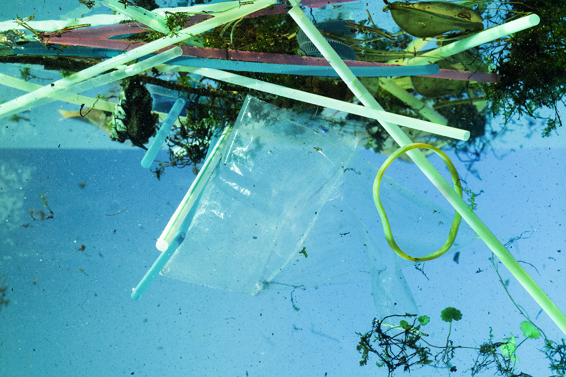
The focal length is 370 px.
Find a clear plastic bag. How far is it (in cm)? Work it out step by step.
Location: (302, 216)
Edge pixels: (198, 201), (470, 241)
Size in the image = √((470 - 198)² + (241 - 201)²) = 275 px
Physical size ≈ 12.9 cm
Distance from the camera = focal length × physical size / size in the image = 370 × 12.9 / 275 = 17.4 cm
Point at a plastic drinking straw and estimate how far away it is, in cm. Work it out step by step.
Location: (321, 100)
Edge pixels: (155, 67), (468, 137)
Size in the image = √((468 - 155)² + (137 - 67)²) = 321 px
Physical size ≈ 14.1 cm
Distance from the camera = focal length × physical size / size in the image = 370 × 14.1 / 321 = 16.3 cm
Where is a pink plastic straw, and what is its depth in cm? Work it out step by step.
Location: (231, 55)
Edge pixels: (51, 38), (499, 79)
Size in the image = √((499 - 51)² + (79 - 38)²) = 450 px
Physical size ≈ 21.5 cm
Distance from the camera = focal length × physical size / size in the image = 370 × 21.5 / 450 = 17.7 cm
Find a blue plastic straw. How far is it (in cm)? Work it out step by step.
Location: (241, 66)
Edge pixels: (14, 52), (434, 73)
Size in the image = √((434 - 14)² + (73 - 52)²) = 421 px
Physical size ≈ 19.9 cm
Distance from the camera = focal length × physical size / size in the image = 370 × 19.9 / 421 = 17.5 cm
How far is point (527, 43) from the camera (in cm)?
18.5
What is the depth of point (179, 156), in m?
0.20
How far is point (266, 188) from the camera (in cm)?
17.5
